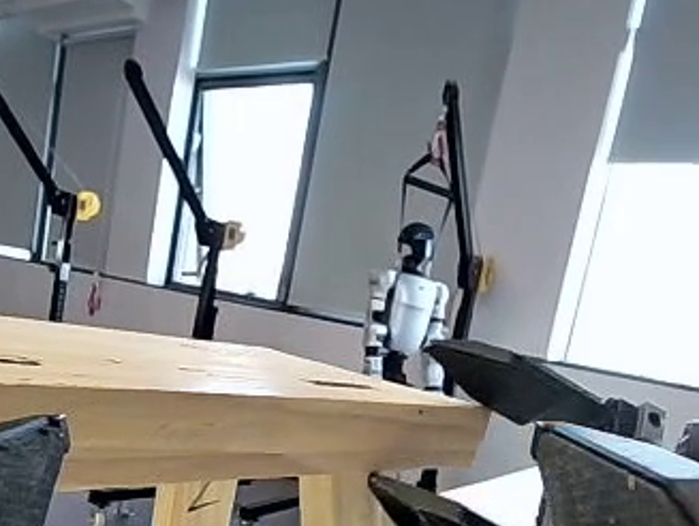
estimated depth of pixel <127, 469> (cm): 15.5
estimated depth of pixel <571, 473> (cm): 8.6
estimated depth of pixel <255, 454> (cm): 18.2
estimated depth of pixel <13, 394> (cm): 11.3
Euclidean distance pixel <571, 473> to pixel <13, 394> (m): 0.095
